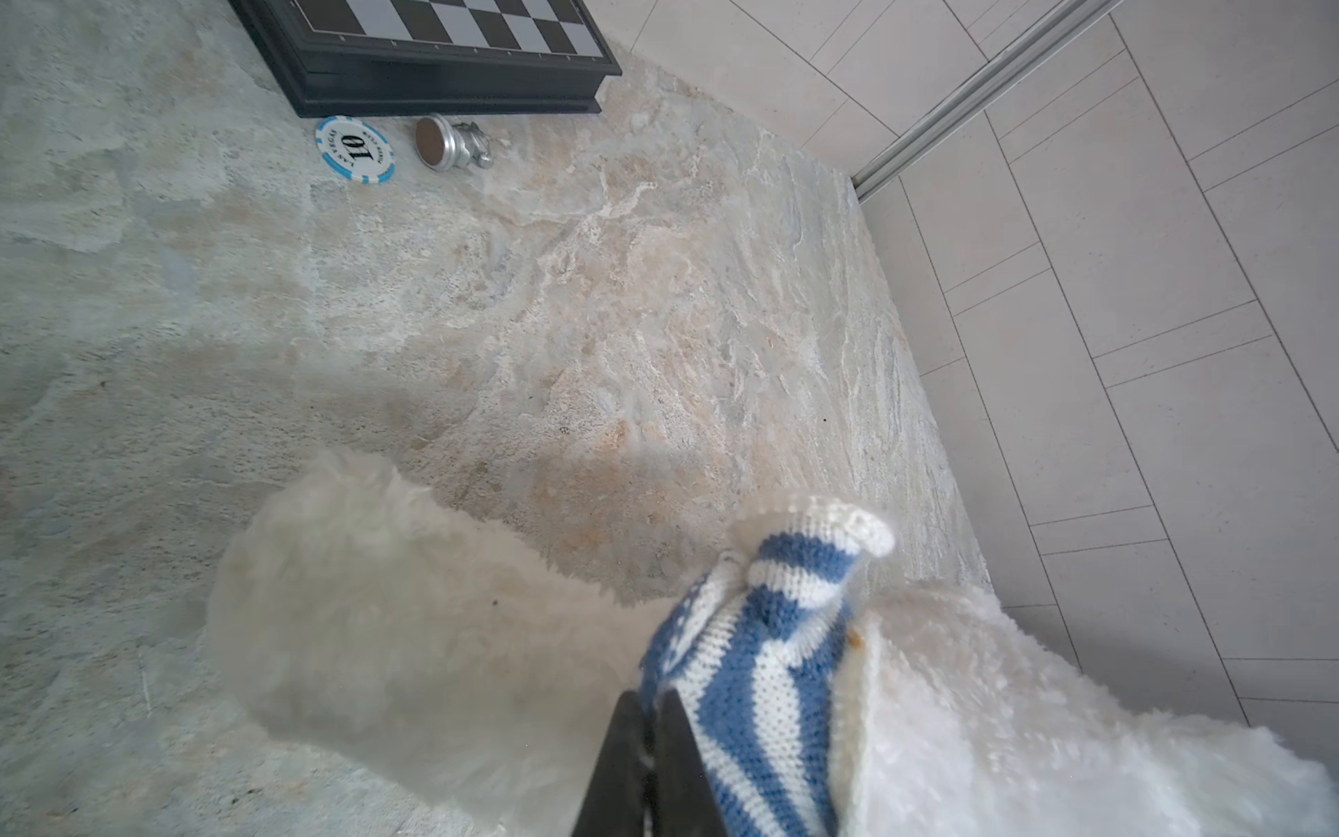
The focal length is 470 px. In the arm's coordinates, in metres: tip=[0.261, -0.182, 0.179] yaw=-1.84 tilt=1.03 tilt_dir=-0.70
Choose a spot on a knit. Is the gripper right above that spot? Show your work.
Knit: at (760, 653)
Spot straight below the gripper: (435, 696)
Error right in the image ~ 0.024 m
Error up in the image ~ 0.011 m
Image right, in the arm's axes = (cos(yaw), sin(yaw)) = (cos(-1.84), sin(-1.84)) = (-0.266, -0.964)
Image up, in the arm's axes = (-sin(yaw), cos(yaw)) = (0.964, -0.266)
Move = error right * image right + error up * image up = 0.024 * (-0.266, -0.964) + 0.011 * (0.964, -0.266) = (0.004, -0.026) m
Target = tip + move = (0.261, -0.182) + (0.004, -0.026) = (0.265, -0.208) m
Length of the move = sqrt(0.004**2 + (-0.026)**2) = 0.026 m
Lined up (within 0.02 m)? 0.026 >= 0.02, so no
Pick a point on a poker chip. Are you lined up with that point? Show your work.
Poker chip: at (356, 148)
Spot straight below the gripper: (435, 696)
Error right in the image ~ -0.094 m
Error up in the image ~ 0.273 m
Image right, in the arm's axes = (cos(yaw), sin(yaw)) = (cos(-1.84), sin(-1.84)) = (-0.266, -0.964)
Image up, in the arm's axes = (-sin(yaw), cos(yaw)) = (0.964, -0.266)
Move = error right * image right + error up * image up = -0.094 * (-0.266, -0.964) + 0.273 * (0.964, -0.266) = (0.288, 0.018) m
Target = tip + move = (0.261, -0.182) + (0.288, 0.018) = (0.549, -0.164) m
Length of the move = sqrt(0.288**2 + 0.018**2) = 0.289 m
Lined up (within 0.02 m)? 0.289 >= 0.02, so no
